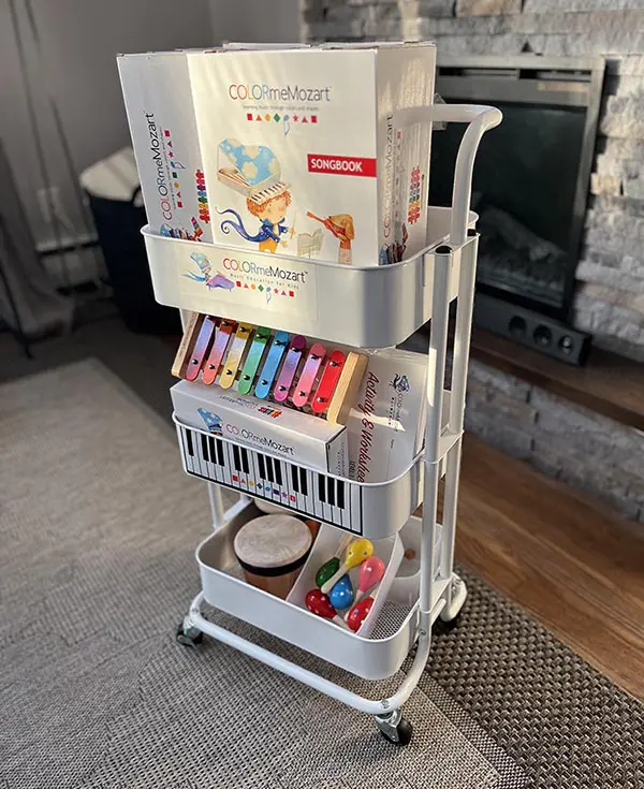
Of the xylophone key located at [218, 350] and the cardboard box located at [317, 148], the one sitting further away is the xylophone key.
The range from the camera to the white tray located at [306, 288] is 1.4 m.
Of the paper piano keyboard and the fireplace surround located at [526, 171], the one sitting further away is the fireplace surround.
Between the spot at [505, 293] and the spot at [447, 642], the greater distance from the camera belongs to the spot at [505, 293].
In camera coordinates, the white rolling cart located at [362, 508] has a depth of 1.5 m.
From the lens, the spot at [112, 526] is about 2.1 m away.
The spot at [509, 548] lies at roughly 2.0 m from the camera.
